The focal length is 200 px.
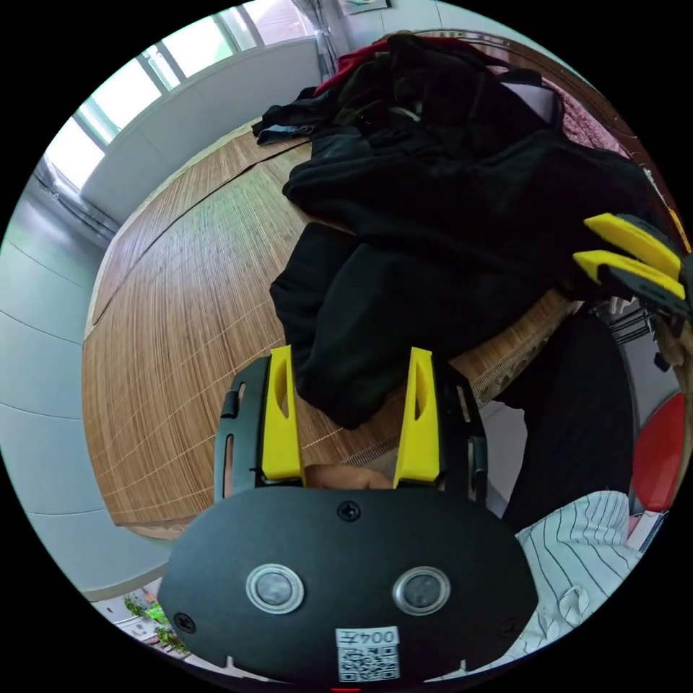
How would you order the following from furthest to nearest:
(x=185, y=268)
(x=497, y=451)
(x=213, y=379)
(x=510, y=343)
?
1. (x=497, y=451)
2. (x=185, y=268)
3. (x=213, y=379)
4. (x=510, y=343)

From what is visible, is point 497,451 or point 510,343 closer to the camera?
point 510,343

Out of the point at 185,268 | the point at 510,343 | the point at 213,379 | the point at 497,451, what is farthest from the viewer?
the point at 497,451

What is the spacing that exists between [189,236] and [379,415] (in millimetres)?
689

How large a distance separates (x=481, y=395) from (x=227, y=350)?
41.9 centimetres

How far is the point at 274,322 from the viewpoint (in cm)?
31.7

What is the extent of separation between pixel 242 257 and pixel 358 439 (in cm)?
41.1

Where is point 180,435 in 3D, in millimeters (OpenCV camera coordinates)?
(-332, 162, 292)

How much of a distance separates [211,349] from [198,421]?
0.136m

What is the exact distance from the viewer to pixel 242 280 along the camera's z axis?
0.351 meters

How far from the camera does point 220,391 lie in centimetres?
30.1

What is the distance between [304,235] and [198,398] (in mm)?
352

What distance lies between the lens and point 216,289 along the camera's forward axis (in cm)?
35.8

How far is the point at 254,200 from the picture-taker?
0.415 meters

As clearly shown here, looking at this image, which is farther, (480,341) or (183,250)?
(183,250)

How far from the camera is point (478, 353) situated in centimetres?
25.1

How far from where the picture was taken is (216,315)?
342 mm

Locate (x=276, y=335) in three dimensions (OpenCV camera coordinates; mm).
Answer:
(-119, -27, 310)

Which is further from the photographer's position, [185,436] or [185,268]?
[185,268]

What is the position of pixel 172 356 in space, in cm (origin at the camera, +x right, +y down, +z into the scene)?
(-38.4, 1.0, 33.7)

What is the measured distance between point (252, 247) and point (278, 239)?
62mm

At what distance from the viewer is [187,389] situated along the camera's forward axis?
0.312 metres

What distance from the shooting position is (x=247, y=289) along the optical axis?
343 mm
